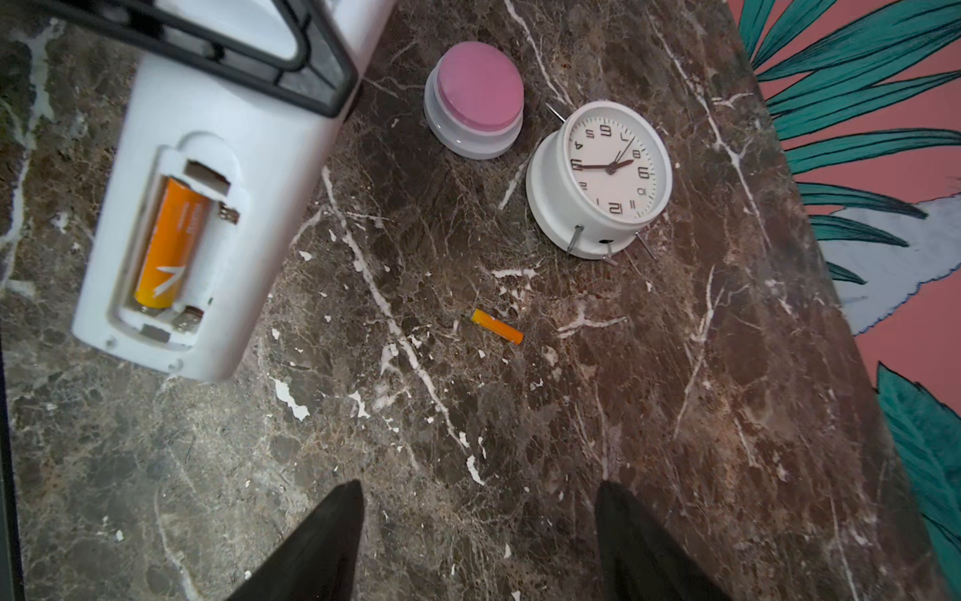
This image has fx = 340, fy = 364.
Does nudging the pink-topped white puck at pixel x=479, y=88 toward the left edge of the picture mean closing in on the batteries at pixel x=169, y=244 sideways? yes
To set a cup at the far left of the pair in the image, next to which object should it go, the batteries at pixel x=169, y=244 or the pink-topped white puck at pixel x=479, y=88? the batteries
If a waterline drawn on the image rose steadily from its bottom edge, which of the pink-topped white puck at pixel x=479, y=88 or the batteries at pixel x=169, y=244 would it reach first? the batteries
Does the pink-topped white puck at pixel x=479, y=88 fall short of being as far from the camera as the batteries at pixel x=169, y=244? no
